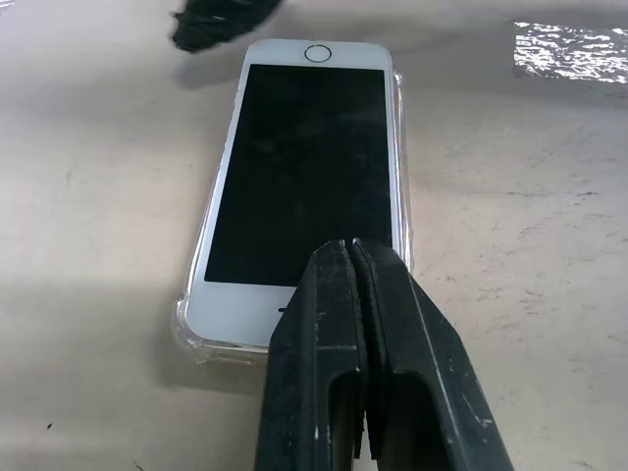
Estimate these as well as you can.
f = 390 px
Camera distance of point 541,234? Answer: 11.9 cm
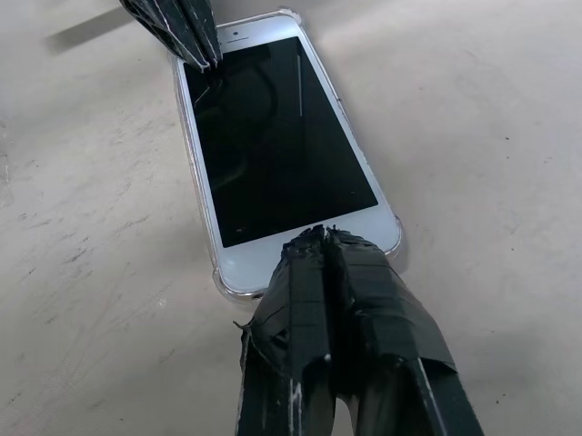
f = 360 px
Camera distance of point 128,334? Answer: 10.9 cm
